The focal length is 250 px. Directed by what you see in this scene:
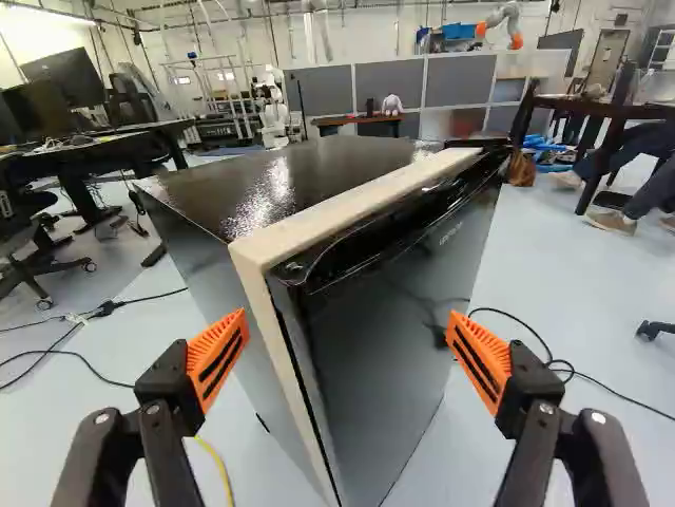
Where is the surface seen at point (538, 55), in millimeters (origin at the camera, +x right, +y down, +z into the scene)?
(2298, -2551, 2950)

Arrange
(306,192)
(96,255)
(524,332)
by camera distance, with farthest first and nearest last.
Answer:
(96,255)
(524,332)
(306,192)

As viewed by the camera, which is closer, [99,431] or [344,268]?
[99,431]

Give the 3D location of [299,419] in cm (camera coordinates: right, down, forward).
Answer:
(-6.7, 20.6, 33.4)

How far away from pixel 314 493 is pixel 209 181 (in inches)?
32.01

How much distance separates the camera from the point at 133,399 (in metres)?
0.929

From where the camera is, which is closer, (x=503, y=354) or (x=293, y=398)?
(x=503, y=354)

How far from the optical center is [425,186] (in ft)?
0.965

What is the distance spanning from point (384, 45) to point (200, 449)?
28.060 ft

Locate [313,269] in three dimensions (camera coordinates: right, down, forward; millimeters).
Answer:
(-24, 3, 173)

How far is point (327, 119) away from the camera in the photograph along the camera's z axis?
2.924 m

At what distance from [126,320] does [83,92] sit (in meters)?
1.398

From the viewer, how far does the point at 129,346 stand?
113.8 centimetres

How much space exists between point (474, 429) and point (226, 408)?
83.4cm

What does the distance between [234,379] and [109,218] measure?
279.3 cm

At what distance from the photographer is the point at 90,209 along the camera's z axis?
2478 mm

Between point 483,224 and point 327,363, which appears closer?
point 327,363

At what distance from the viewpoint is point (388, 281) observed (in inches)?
9.50

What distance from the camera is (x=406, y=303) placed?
295mm

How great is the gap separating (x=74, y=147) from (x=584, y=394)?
2.557 metres

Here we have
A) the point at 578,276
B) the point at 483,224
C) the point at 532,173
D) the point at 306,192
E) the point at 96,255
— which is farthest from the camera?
the point at 532,173

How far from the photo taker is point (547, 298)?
4.101ft

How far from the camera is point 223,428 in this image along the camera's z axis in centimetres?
82.9
